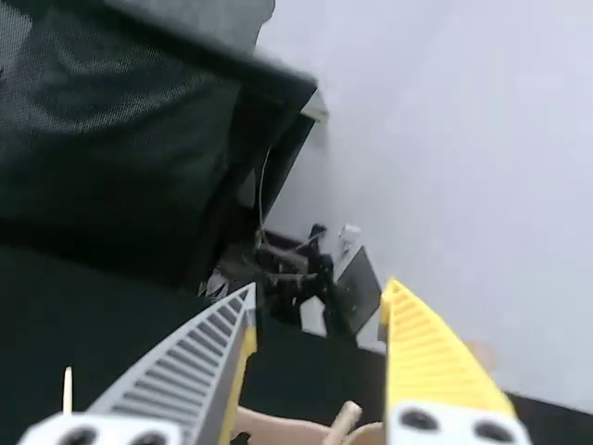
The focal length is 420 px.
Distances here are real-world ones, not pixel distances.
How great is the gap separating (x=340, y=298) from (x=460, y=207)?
0.656 metres

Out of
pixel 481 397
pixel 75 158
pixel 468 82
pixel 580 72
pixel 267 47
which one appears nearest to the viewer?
pixel 481 397

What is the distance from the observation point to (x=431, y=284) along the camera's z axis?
1.176 metres

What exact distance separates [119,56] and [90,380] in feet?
1.264

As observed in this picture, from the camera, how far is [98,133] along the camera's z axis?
57.9cm

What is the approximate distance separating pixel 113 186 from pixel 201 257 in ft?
0.750

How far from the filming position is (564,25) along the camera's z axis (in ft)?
3.137

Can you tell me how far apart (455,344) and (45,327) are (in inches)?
14.66

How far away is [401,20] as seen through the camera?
1503mm

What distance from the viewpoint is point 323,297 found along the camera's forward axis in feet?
5.460

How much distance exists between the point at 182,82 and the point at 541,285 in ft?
2.606

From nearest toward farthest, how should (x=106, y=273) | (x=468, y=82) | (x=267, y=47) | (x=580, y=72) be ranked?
(x=106, y=273)
(x=580, y=72)
(x=468, y=82)
(x=267, y=47)

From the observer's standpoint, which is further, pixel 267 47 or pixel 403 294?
pixel 267 47

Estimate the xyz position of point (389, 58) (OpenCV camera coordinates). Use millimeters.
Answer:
(379, -582, 1556)

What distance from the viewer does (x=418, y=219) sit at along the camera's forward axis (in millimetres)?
1303

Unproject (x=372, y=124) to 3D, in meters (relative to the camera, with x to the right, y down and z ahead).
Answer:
(0.335, -0.362, 1.654)

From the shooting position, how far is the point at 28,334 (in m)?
0.354

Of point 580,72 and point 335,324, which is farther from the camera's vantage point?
point 335,324

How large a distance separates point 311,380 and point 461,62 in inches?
45.70

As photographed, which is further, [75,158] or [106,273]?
[75,158]

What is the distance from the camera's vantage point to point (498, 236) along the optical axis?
1.000 meters

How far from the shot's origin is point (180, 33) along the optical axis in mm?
518

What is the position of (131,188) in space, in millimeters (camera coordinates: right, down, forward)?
(-239, -44, 648)
